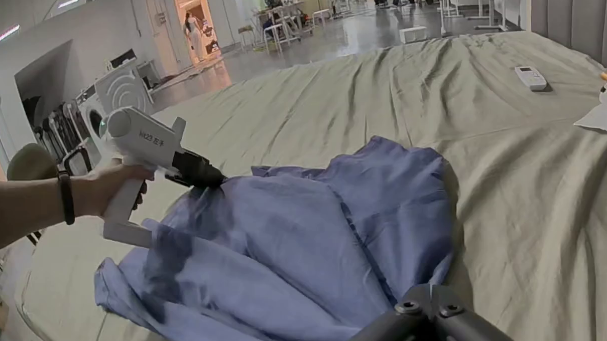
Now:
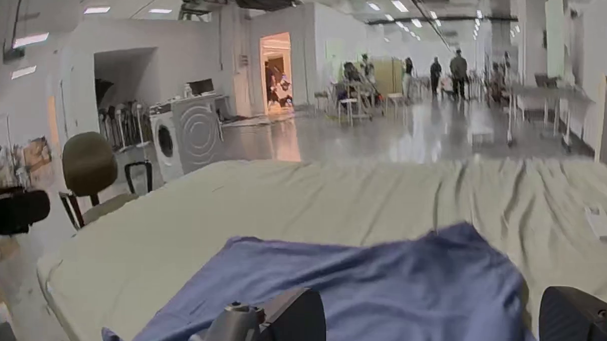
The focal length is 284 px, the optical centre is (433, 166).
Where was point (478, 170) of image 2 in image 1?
[400, 51]
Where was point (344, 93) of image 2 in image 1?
[268, 21]
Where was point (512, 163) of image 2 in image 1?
[437, 41]
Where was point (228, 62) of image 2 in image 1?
[145, 26]
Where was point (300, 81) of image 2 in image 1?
[222, 22]
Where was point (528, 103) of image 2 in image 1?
out of view
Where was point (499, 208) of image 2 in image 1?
[420, 77]
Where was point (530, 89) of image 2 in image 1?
out of view
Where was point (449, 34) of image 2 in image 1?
out of view
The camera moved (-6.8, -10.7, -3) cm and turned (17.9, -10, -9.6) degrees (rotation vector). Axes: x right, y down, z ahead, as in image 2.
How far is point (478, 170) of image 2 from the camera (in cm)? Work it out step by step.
Match in image 1: (400, 51)
Lens distortion: too large to triangulate
Depth by eye ≈ 106.7 cm
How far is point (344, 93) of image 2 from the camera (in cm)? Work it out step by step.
Match in image 1: (268, 21)
Lens distortion: too large to triangulate
Depth by eye ≈ 633.9 cm
